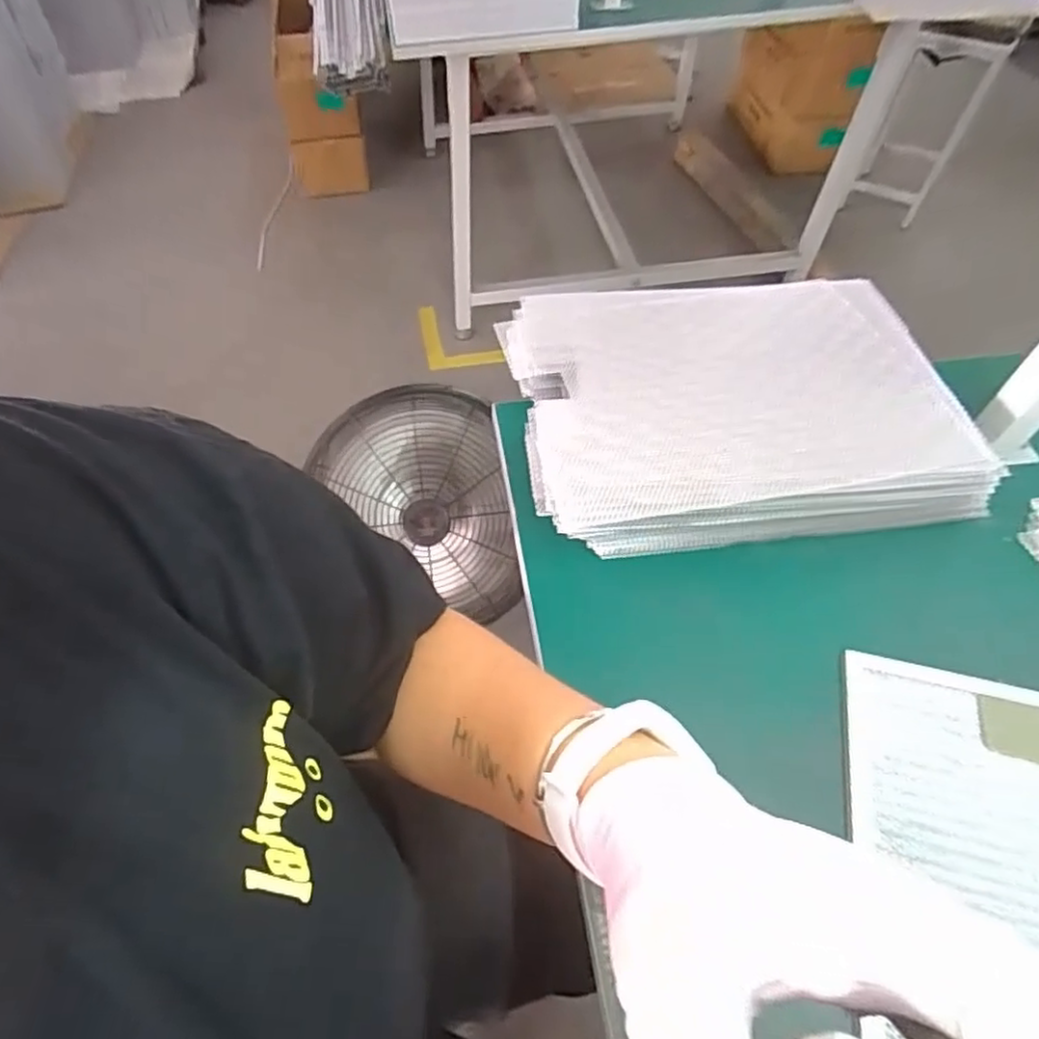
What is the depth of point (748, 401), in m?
0.570
